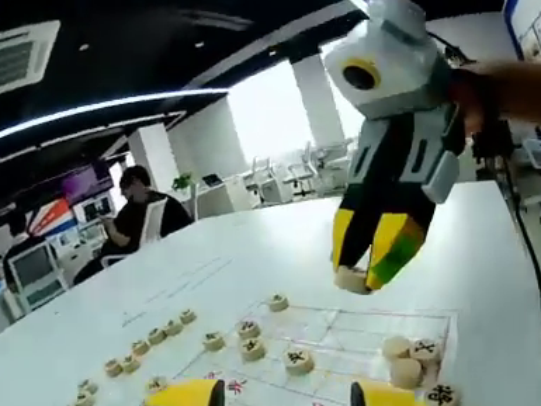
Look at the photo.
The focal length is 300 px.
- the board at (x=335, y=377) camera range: 0.2 m
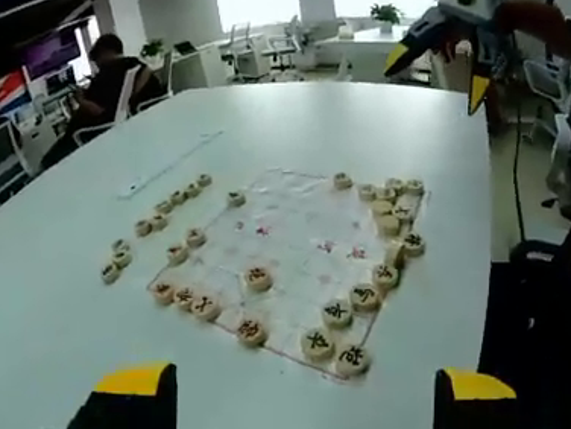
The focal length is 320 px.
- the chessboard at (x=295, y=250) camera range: 0.4 m
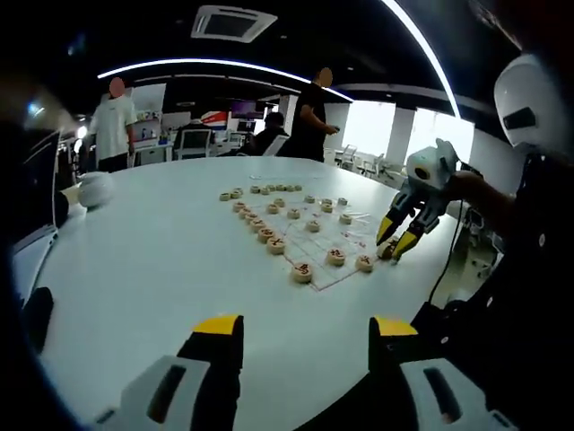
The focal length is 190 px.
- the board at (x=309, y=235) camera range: 0.3 m
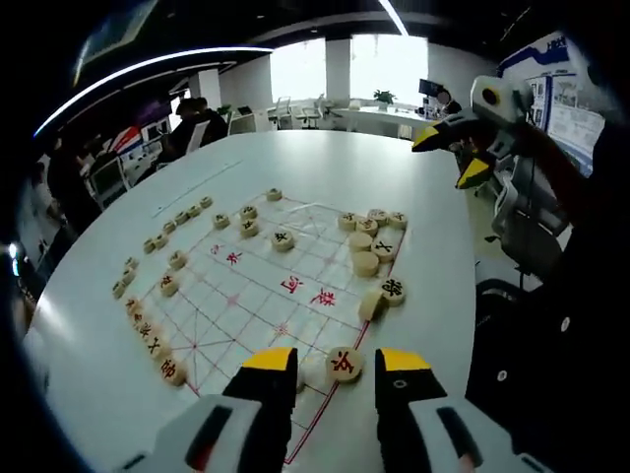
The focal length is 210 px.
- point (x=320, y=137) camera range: 0.7 m
